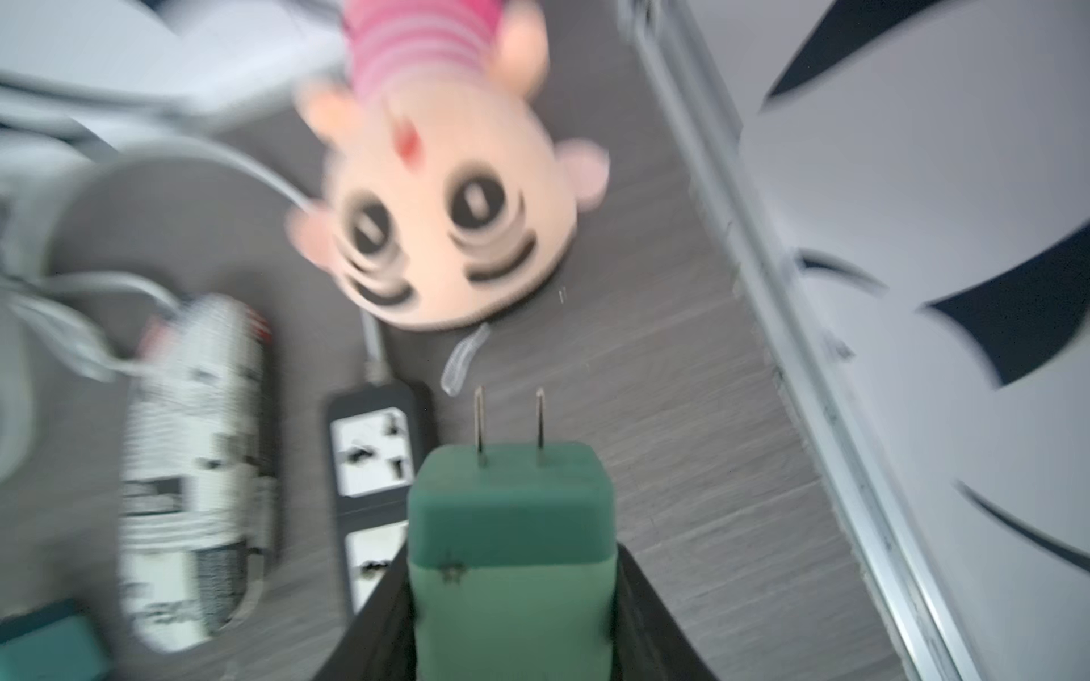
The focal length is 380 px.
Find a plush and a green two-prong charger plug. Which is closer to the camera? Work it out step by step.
Plush: pixel (440, 230), depth ≈ 14.8 cm
Green two-prong charger plug: pixel (512, 528), depth ≈ 7.1 cm
Compare the depths: 7.1 < 14.8
Closer: green two-prong charger plug
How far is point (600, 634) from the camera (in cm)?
7.2
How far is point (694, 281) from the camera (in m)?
0.221
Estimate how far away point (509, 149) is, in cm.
14.7
